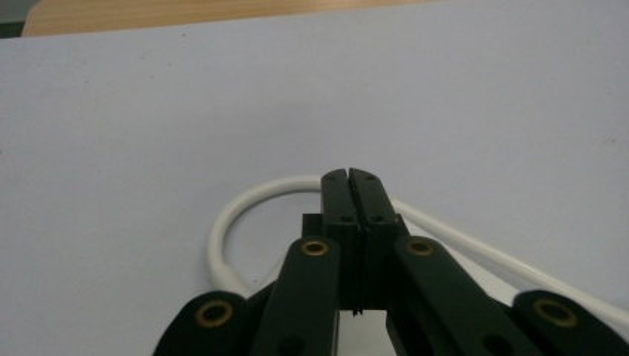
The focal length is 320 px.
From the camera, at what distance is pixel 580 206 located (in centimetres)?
17.7

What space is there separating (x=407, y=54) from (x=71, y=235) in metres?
0.237

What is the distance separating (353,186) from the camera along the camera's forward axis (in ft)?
0.320

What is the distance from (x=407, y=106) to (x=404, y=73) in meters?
0.033

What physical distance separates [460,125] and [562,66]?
0.122m

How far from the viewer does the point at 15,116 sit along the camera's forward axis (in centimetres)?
18.1

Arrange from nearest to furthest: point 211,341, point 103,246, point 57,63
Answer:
point 211,341, point 103,246, point 57,63

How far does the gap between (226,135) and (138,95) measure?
0.064 meters

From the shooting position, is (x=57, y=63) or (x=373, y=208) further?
(x=57, y=63)

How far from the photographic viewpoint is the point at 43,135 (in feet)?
0.577

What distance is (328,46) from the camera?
238 mm

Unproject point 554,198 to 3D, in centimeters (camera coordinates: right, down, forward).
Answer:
(13.4, 1.1, 17.9)

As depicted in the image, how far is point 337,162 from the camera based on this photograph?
0.182m

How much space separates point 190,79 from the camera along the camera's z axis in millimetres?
208

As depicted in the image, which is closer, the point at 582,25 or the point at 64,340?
the point at 64,340

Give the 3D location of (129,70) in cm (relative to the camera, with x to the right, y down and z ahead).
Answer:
(-12.0, -7.0, 20.8)

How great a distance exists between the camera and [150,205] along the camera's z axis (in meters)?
0.157
